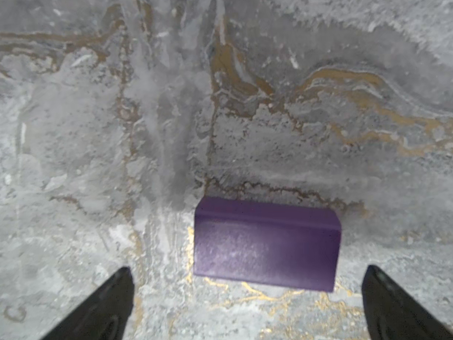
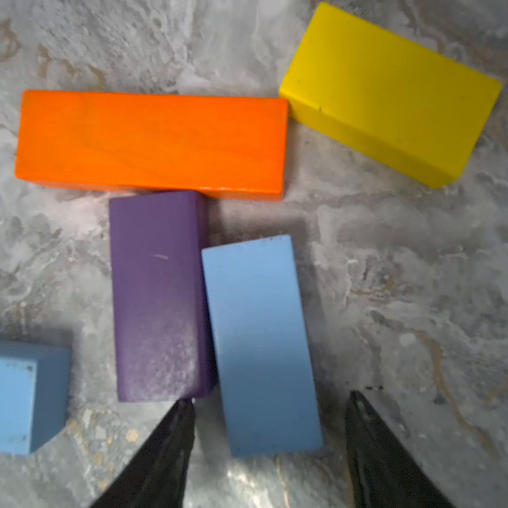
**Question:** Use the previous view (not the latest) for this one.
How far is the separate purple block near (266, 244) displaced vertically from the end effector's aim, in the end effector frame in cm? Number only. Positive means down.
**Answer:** -0.7

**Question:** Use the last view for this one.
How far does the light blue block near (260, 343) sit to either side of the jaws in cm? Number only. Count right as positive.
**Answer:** -0.4

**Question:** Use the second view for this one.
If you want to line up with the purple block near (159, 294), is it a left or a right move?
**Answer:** left

